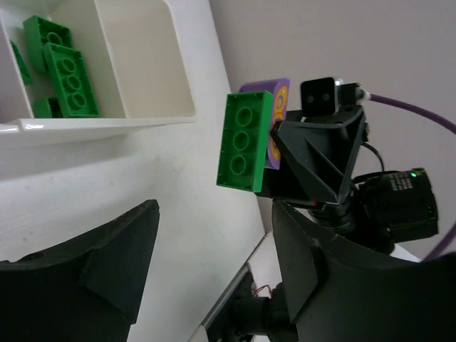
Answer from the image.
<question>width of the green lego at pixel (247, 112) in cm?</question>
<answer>3.0 centimeters</answer>
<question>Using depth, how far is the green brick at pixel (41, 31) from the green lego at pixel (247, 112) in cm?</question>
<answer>20.8 centimeters</answer>
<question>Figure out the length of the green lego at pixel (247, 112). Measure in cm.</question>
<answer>6.1 centimeters</answer>
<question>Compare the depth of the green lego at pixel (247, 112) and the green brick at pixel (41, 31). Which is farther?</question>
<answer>The green brick</answer>
